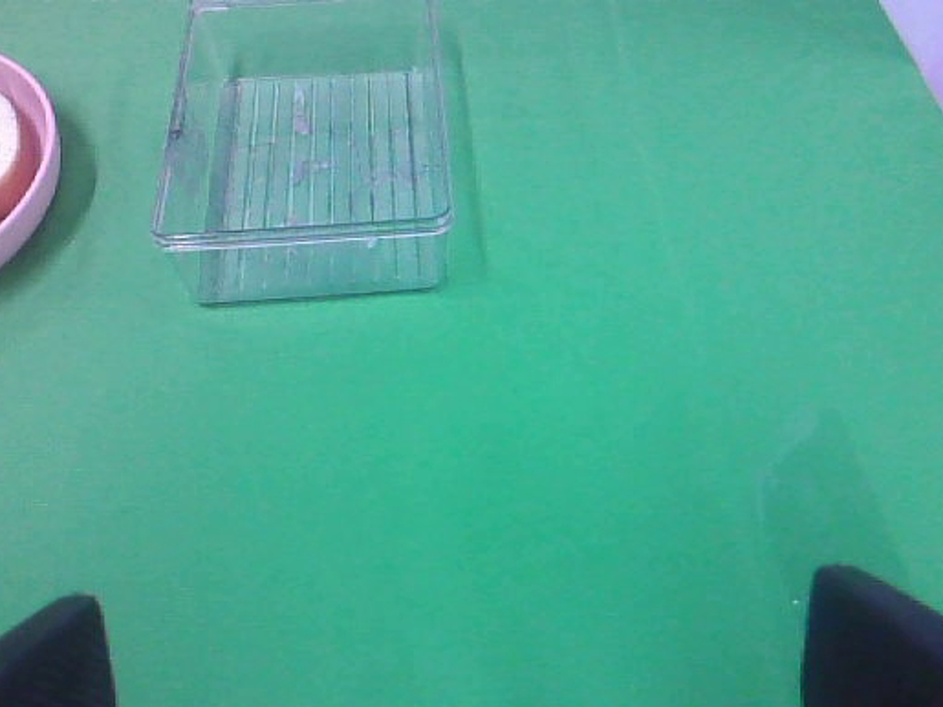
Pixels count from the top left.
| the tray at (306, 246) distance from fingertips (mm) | 312 |
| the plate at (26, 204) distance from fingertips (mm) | 398 |
